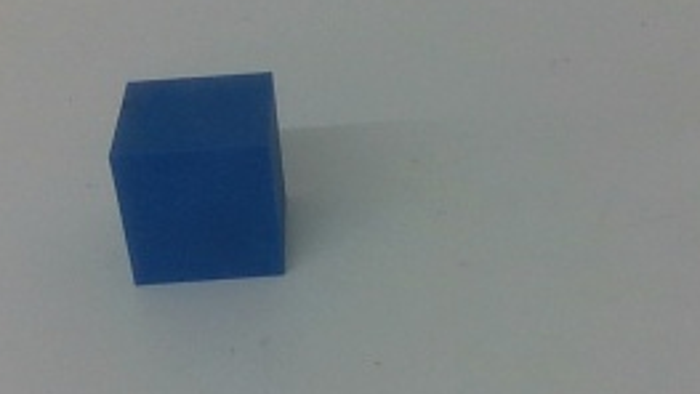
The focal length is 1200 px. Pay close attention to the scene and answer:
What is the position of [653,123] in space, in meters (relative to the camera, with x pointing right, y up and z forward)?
(0.117, 0.028, 0.468)

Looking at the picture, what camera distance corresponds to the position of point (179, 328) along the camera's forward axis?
0.376 metres

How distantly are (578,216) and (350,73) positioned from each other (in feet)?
0.488

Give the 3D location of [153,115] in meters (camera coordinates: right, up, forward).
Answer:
(-0.064, 0.026, 0.390)

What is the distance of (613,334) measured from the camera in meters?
0.360

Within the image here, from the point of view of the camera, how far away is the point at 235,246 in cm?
38.9

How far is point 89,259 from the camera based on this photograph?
0.412 meters

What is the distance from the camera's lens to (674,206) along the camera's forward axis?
0.417 meters

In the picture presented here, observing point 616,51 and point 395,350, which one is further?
point 616,51

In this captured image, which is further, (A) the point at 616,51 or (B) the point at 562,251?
(A) the point at 616,51

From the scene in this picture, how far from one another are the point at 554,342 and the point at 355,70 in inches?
8.10

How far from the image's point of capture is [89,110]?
51.3 cm

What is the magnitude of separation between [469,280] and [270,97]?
0.290ft

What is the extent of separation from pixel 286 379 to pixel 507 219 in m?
0.109

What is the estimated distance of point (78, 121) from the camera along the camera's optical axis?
0.504 meters

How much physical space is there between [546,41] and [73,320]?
261 millimetres

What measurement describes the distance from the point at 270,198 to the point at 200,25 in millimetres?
226

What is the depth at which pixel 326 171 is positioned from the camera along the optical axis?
0.455 meters

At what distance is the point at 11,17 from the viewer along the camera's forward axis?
0.608 meters

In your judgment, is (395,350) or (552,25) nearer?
(395,350)

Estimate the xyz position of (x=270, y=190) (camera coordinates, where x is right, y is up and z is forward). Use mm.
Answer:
(-25, 2, 377)
